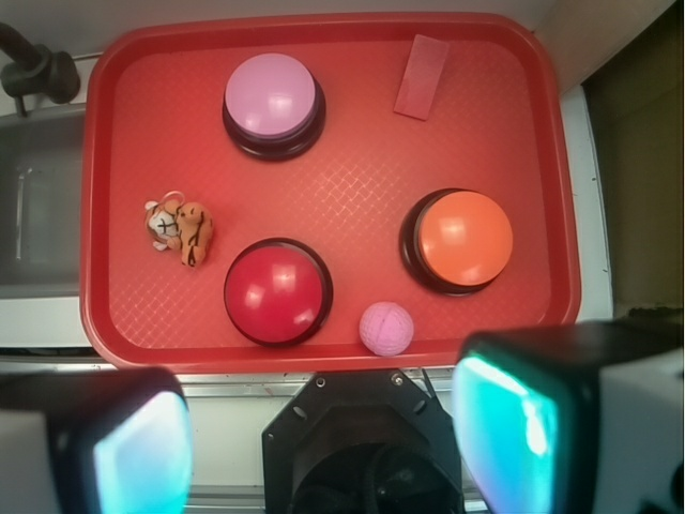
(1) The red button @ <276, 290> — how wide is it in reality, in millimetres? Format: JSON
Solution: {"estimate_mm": 82}
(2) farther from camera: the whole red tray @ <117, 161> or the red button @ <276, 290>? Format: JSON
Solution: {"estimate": "whole red tray"}
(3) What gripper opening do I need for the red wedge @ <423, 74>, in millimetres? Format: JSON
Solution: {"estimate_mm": 30}
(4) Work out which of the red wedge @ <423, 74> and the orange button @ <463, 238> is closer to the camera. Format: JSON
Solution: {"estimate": "orange button"}
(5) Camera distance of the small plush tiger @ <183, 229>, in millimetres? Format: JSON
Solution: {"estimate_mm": 269}
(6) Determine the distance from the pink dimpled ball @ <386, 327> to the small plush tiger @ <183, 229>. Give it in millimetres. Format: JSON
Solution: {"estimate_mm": 171}
